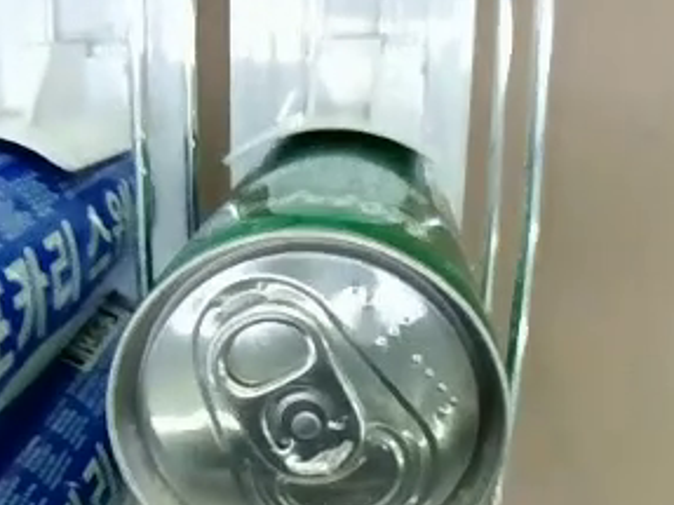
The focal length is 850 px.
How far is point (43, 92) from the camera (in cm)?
21.4
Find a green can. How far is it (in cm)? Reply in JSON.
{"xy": [311, 379], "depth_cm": 10.6}
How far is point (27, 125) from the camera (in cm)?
17.1
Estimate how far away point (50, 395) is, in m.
0.181
